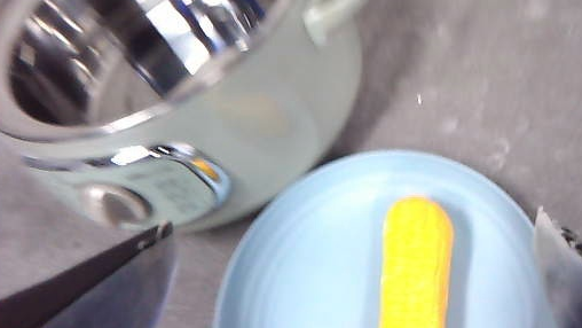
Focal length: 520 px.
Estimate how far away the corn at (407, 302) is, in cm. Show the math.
Physical size ≈ 3.6 cm
Opposite edges: (381, 301), (447, 306)
Size in the image = √((447 - 381)² + (306 - 301)²) = 66 px
Depth = focal length · physical size / size in the image = 520 · 3.6 / 66 = 28.4 cm
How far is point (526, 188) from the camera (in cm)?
33.9
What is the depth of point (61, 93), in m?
0.37
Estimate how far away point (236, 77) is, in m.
0.28
